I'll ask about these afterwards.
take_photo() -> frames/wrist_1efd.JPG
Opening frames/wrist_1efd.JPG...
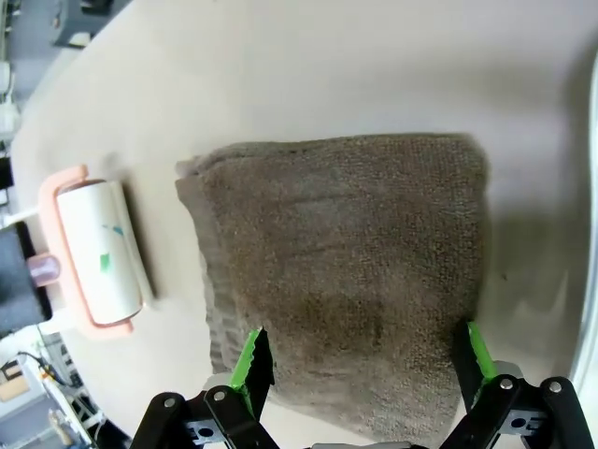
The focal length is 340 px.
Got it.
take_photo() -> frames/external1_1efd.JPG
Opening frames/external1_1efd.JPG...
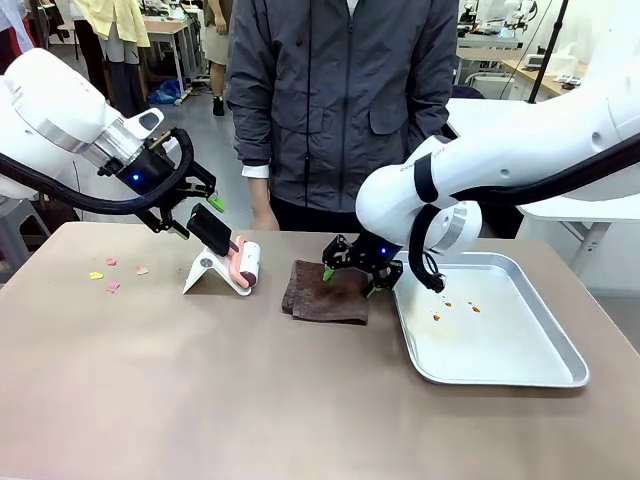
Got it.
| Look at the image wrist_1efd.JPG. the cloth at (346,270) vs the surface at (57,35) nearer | cloth at (346,270) |
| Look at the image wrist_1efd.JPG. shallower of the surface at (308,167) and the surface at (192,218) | surface at (308,167) |
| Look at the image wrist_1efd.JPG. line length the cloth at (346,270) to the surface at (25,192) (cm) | 56.2 |
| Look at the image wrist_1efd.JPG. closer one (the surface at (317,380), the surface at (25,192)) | surface at (317,380) |
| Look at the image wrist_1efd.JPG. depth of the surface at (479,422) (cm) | 6.6 |
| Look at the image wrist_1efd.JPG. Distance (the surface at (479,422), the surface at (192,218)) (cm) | 17.4 |
